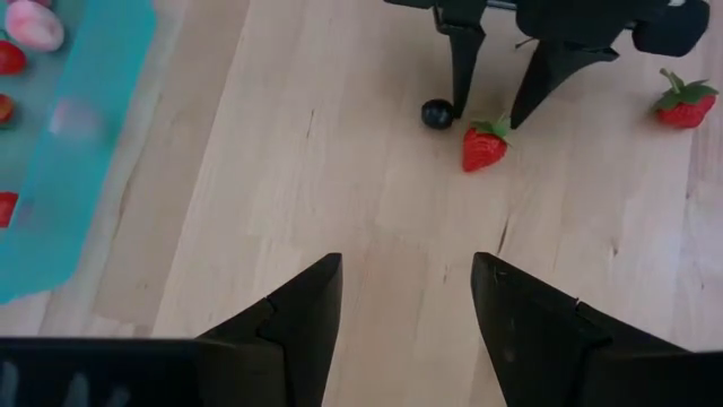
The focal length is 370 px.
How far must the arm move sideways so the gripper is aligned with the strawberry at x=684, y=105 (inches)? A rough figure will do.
My estimate is 9 inches to the right.

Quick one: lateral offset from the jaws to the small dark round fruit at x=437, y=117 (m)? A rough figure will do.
Best guess: 0.04 metres to the right.

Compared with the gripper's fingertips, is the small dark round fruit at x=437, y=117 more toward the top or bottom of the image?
The small dark round fruit at x=437, y=117 is nearer the top of the image than the gripper's fingertips.

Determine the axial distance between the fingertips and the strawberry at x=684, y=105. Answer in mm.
Close to 189 millimetres.

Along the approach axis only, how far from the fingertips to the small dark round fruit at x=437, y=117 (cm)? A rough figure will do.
Estimated 19 centimetres.

